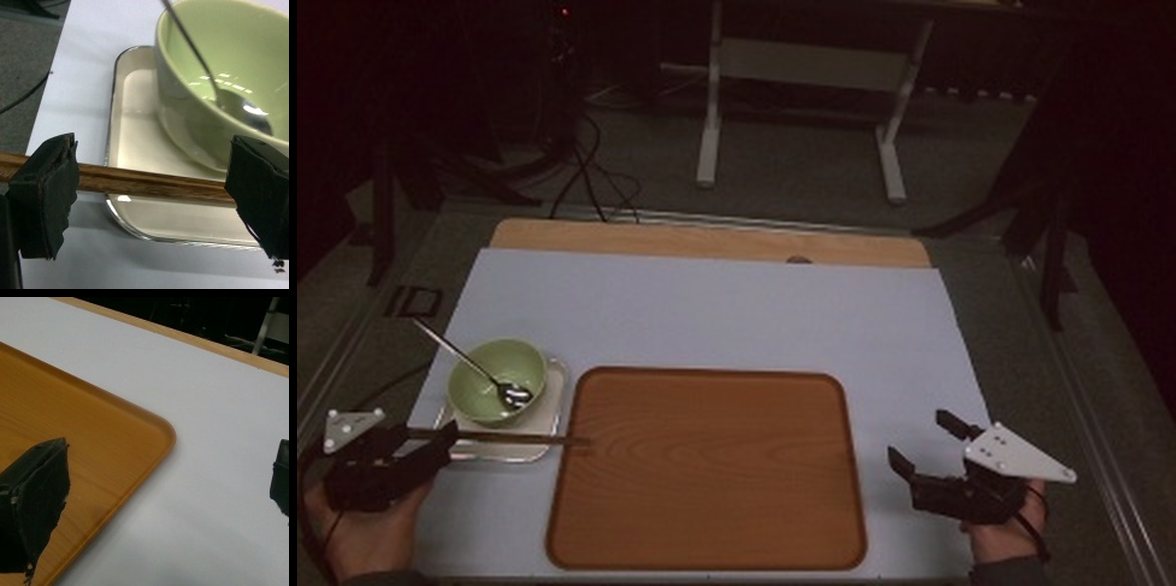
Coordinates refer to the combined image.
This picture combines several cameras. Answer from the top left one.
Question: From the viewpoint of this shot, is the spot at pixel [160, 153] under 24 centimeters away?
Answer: Yes

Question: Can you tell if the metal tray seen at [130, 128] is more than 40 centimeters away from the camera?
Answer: No

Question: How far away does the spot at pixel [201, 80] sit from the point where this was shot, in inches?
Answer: About 7.8 inches

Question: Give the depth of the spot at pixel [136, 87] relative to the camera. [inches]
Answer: About 7.9 inches

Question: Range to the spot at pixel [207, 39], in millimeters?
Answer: About 184 millimeters

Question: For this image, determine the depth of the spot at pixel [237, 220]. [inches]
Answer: About 6.1 inches

